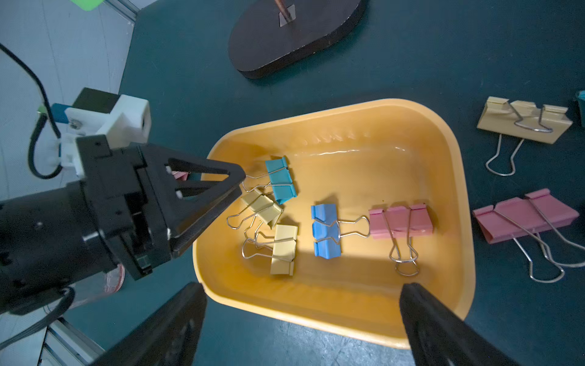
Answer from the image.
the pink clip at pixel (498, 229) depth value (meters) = 0.164
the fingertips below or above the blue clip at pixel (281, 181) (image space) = below
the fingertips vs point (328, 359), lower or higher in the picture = higher
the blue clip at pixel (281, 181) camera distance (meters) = 0.259
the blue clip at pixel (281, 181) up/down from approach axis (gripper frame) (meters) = 0.029 down
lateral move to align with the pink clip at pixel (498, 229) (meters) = 0.161 right
